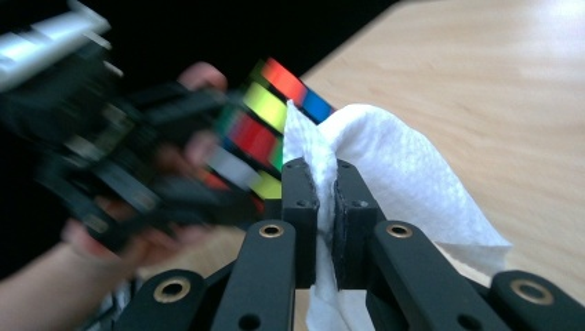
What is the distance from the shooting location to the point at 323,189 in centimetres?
9.2

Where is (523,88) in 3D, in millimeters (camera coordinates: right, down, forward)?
(206, -68, 264)

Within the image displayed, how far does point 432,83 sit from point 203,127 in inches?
10.48

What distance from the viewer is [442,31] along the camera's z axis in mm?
407

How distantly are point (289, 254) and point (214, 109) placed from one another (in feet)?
0.439

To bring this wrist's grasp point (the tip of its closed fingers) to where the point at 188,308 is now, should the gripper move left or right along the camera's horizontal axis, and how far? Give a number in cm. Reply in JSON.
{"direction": "left", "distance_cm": 2.6}

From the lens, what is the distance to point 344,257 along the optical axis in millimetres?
77

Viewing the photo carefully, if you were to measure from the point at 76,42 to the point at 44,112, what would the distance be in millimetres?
37

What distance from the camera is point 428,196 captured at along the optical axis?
0.162 m

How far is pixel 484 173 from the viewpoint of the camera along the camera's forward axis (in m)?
0.221

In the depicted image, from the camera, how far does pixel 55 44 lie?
13.5 cm

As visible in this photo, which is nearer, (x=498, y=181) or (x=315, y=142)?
(x=315, y=142)

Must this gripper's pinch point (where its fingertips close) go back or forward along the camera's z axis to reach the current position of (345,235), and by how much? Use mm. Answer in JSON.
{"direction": "back", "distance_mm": 36}

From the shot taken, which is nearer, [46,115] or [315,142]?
[315,142]

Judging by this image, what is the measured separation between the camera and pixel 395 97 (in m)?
0.347

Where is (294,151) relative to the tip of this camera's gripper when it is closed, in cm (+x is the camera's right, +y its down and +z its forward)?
(-0.8, -1.2, 0.6)

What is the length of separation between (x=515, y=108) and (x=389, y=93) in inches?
5.28

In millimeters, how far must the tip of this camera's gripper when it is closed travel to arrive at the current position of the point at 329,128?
28

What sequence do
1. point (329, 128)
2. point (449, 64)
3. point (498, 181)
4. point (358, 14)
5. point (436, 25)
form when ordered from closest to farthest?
point (329, 128) → point (498, 181) → point (449, 64) → point (436, 25) → point (358, 14)

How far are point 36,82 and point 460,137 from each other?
288 mm

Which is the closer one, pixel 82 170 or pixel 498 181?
pixel 82 170

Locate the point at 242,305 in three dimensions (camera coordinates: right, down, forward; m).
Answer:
(-0.008, 0.023, 0.049)

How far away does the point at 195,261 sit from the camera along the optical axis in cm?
30.5

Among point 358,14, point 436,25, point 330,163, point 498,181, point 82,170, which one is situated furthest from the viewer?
point 358,14

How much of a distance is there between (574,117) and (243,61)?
85.9cm

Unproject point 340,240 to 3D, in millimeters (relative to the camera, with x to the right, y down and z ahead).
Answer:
(13, 20, 79)

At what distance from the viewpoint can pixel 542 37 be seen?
0.986ft
